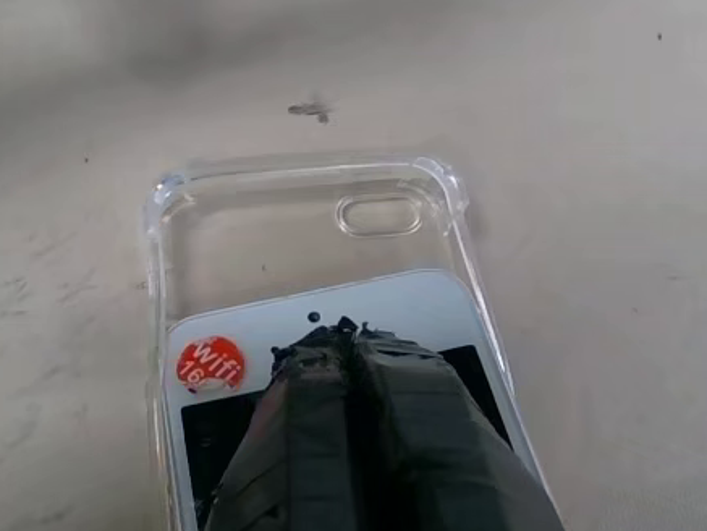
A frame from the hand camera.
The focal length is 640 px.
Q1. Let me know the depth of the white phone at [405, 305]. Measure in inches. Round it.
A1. Looks like 4 in.

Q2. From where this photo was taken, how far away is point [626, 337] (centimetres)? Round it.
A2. Depth: 11 cm.

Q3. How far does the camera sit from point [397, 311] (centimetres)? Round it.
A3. Somewhere near 10 cm.

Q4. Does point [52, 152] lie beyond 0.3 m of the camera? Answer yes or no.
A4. no

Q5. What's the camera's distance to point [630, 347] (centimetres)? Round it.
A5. About 11 cm.

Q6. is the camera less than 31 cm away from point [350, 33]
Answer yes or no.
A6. yes

